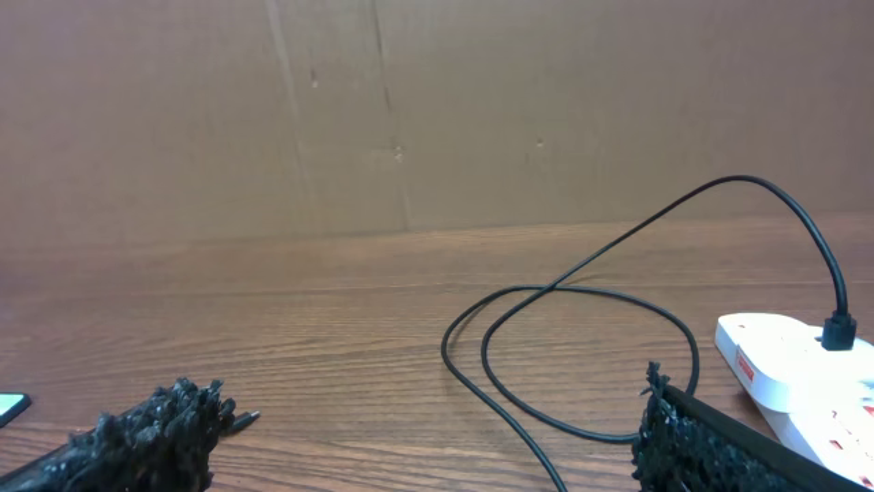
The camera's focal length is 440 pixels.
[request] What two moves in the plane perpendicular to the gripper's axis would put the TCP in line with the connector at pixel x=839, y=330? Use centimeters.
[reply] right: 23.8 centimeters, down: 8.2 centimeters
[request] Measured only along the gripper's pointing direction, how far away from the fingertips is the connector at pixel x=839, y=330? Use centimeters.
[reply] 14.4 centimeters
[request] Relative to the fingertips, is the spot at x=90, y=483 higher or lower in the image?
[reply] lower
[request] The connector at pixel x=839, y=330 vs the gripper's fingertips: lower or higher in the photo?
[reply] higher
